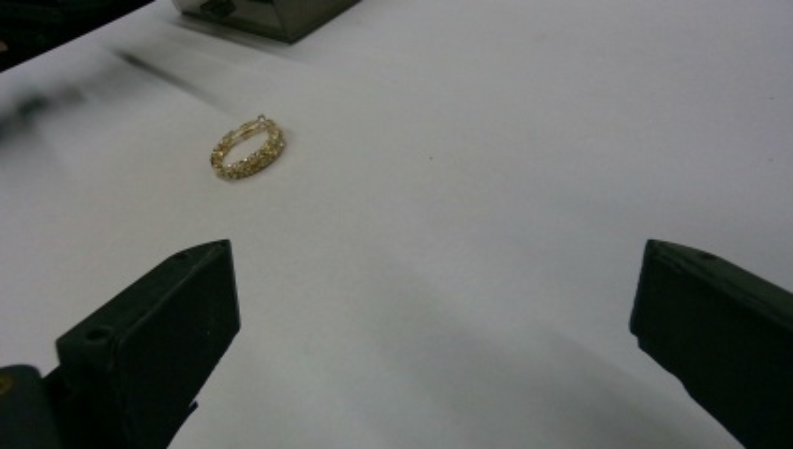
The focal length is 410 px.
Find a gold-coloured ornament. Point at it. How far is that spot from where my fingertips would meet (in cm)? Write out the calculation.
Where the fingertips would meet: pixel (428, 247), depth ≈ 11.2 cm
Gold-coloured ornament: pixel (234, 171), depth ≈ 22.2 cm
Forward = object depth - fingertip depth = 22.2 - 11.2 = 11.0 cm
Right of the fingertips ≈ -9.7 cm
Down from the fingertips ≈ -3.5 cm
Distance = √(forward² + right² + down²) = √(11.0² + (-9.7)² + (-3.5)²) = 15.1 cm
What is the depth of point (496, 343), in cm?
13.1
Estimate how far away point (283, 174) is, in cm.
21.7
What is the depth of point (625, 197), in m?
0.156
